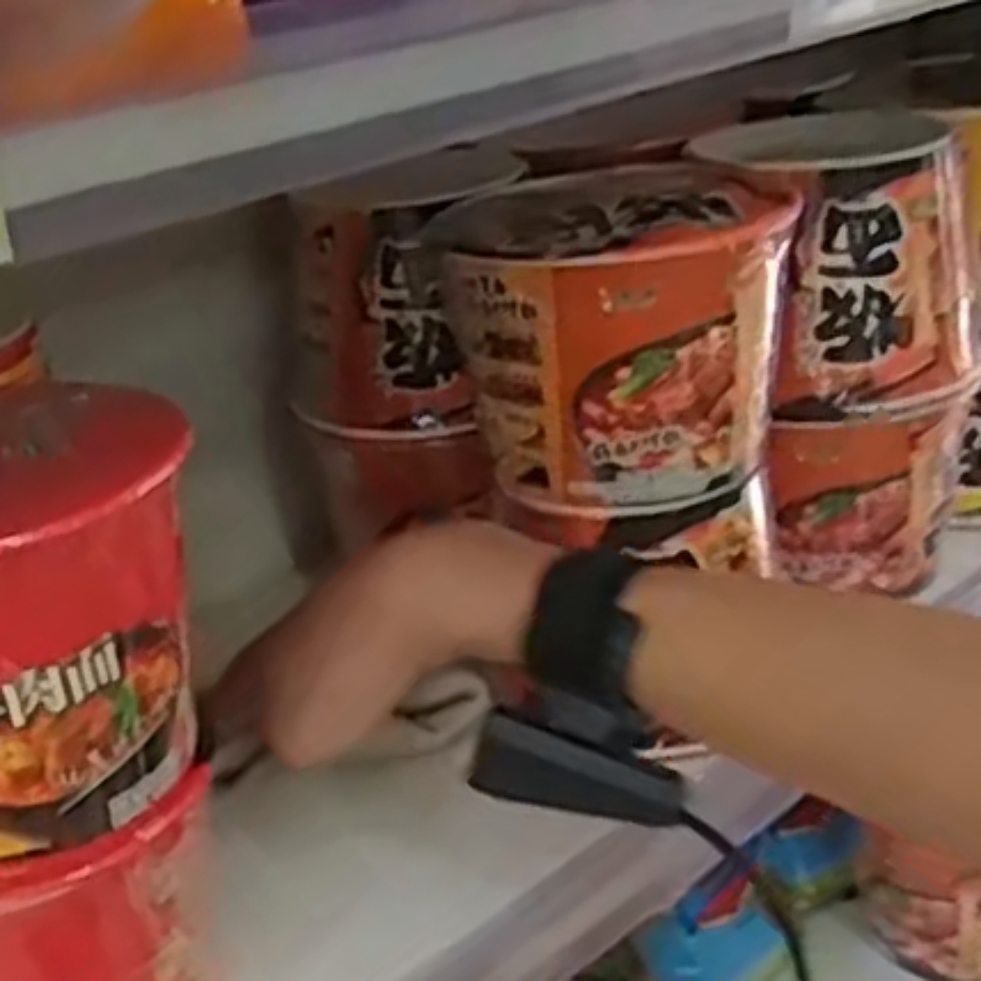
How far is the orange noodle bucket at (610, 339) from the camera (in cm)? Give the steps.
Edge pixels: (424, 247), (789, 247)
Actual size ≈ 14.9 cm
Size in the image = 789 - 424 = 365 px
Focal length ≈ 1330 px
Depth = focal length × actual size / size in the image = 1330 × 14.9 / 365 = 54.3 cm
